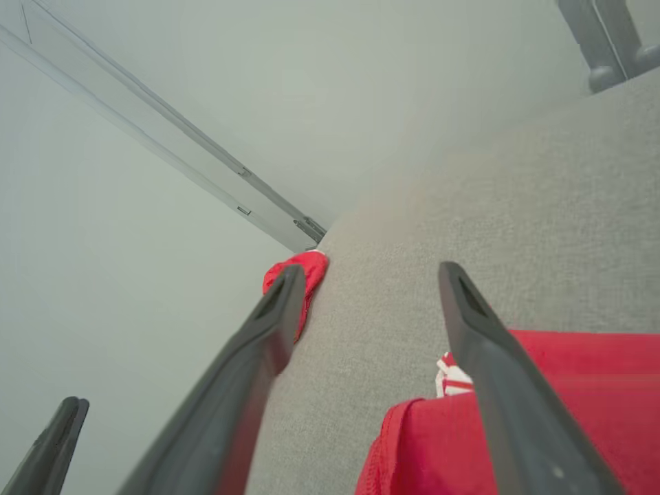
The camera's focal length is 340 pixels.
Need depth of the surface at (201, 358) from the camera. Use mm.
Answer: It's about 930 mm away.
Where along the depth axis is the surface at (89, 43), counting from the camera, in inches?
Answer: It's 41.0 in away.
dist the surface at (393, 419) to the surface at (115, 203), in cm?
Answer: The distance is about 90.6 cm.
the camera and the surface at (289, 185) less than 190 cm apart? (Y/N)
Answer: Y.
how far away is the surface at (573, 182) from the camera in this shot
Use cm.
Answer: 23.7 cm.
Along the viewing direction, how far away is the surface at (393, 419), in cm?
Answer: It's roughly 18.6 cm from the lens.
